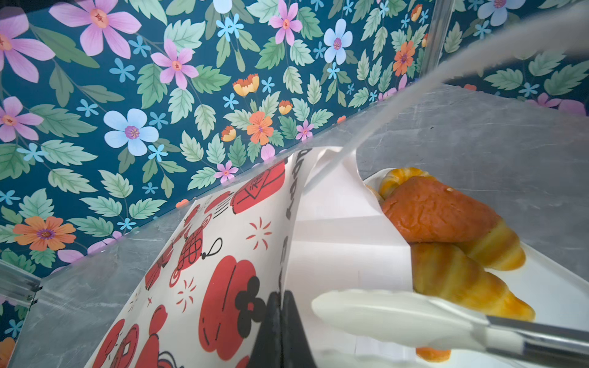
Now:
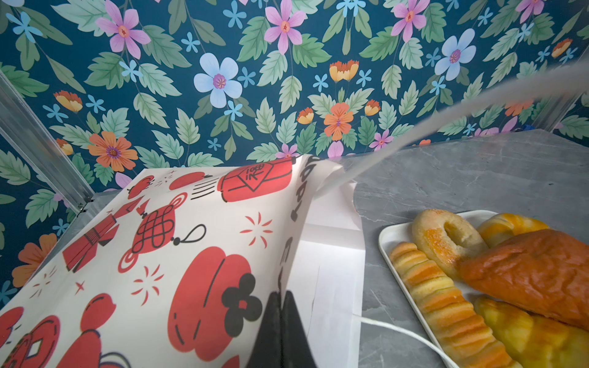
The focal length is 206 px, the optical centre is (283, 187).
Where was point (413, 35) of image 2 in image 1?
[295, 38]
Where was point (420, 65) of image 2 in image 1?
[311, 60]
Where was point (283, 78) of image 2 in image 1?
[194, 109]
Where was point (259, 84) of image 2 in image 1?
[172, 121]
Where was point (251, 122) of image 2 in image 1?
[179, 156]
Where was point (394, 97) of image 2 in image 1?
[300, 92]
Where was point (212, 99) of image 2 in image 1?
[131, 149]
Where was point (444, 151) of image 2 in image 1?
[355, 123]
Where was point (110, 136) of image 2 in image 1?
[36, 220]
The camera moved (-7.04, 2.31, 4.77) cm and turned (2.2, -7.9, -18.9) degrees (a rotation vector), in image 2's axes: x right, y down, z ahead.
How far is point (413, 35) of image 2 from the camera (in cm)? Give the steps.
In image 1: (295, 38)
Lens distortion: small, but non-square pixels can throw off triangulation
Depth ≈ 40.2 cm
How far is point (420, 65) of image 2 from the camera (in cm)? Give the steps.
In image 1: (311, 60)
Lens distortion: small, but non-square pixels can throw off triangulation
Depth ≈ 43.7 cm
